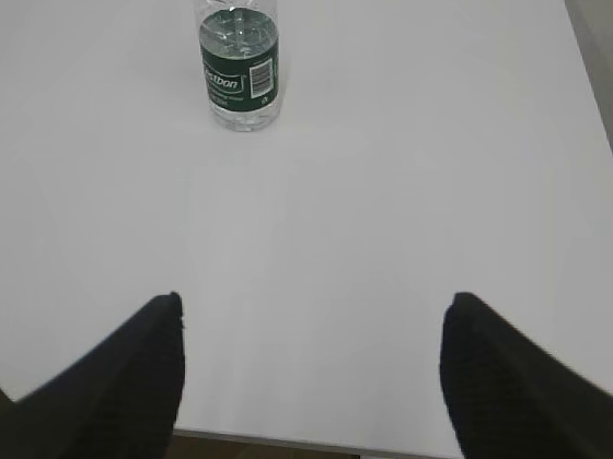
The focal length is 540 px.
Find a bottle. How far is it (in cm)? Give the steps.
Position in the image: (239, 49)
Opposite edges: (200, 46), (278, 41)
Span in the image = √((278 - 200)² + (46 - 41)²) = 78 px
Actual span ≈ 5.7 cm
Distance from the camera = focal length · actual span / span in the image = 540 · 5.7 / 78 = 39.5 cm
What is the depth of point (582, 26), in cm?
74.8
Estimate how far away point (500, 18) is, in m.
0.56
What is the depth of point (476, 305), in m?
0.10
